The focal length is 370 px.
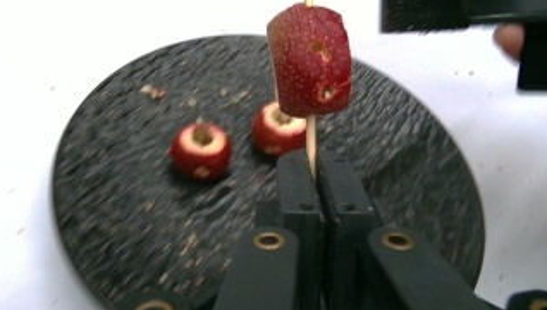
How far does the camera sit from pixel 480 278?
0.611ft

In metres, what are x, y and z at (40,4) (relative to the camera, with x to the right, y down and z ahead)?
(-0.175, -0.113, 0.279)

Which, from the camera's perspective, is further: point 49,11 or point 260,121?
point 49,11

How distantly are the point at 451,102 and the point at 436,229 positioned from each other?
0.460 feet

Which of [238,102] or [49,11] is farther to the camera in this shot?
[49,11]

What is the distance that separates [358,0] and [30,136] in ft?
1.02

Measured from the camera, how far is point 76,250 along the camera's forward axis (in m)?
0.14

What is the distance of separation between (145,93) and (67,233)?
92mm

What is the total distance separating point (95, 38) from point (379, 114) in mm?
201

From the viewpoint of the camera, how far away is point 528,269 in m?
0.19

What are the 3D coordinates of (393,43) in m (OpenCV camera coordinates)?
(0.105, -0.097, 0.328)

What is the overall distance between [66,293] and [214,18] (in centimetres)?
23.3

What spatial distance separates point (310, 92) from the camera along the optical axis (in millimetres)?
83

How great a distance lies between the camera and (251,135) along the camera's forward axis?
0.700 feet

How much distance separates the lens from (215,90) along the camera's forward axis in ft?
0.75

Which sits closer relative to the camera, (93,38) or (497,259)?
(497,259)

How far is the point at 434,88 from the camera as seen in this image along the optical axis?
0.961 feet

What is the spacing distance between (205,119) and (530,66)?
0.16 meters

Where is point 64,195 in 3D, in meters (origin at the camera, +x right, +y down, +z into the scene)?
(-0.087, 0.017, 0.154)

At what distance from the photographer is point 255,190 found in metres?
0.19

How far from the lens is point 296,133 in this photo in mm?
195

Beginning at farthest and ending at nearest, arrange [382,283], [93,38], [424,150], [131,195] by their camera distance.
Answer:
[93,38], [424,150], [131,195], [382,283]

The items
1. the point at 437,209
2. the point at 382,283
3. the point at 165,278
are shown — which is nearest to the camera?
the point at 382,283
